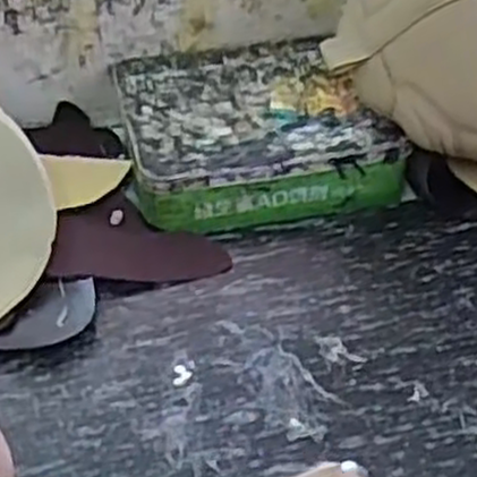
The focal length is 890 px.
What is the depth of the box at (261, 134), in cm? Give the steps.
Edges: (132, 184), (411, 145)
Actual span ≈ 15.6 cm
Span in pixels = √((411 - 132)² + (184 - 145)²) = 282 px
Depth = focal length · actual span / span in pixels = 890 · 15.6 / 282 = 49.2 cm
